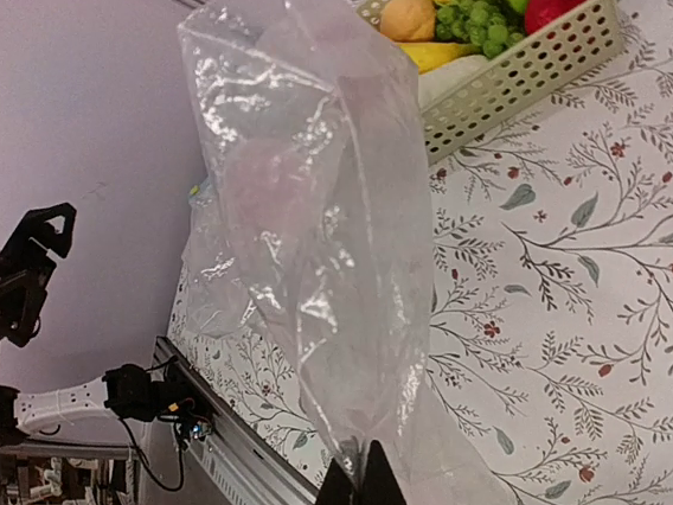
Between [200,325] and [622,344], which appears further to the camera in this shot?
[200,325]

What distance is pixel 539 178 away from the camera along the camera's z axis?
1.010ft

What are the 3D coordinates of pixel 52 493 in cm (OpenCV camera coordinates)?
(-98.4, 82.4, 98.0)

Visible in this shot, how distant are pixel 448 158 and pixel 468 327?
167 millimetres

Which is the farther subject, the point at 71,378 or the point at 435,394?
the point at 71,378

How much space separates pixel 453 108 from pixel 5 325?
437 millimetres

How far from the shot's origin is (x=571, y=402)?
0.251 metres

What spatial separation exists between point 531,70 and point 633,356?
9.21 inches

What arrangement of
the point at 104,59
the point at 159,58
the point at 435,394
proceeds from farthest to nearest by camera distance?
the point at 159,58 → the point at 104,59 → the point at 435,394

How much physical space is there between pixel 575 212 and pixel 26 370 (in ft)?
3.043

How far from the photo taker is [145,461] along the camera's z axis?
782 mm

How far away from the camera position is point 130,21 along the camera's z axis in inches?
26.49

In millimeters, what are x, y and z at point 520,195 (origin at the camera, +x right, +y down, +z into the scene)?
(157, -49, 319)

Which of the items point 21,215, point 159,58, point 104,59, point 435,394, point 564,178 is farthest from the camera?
point 159,58

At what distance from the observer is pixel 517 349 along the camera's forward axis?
29.4 centimetres

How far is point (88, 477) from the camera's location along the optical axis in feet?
3.720

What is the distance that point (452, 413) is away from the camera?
32.1 centimetres

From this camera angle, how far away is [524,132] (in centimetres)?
32.5

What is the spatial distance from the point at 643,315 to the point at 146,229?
0.833 metres

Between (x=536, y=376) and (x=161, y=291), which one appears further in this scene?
(x=161, y=291)

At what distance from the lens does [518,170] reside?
324 millimetres

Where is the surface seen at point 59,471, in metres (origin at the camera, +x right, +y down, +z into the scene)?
(-0.940, 0.734, 1.005)

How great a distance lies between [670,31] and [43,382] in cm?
108.7
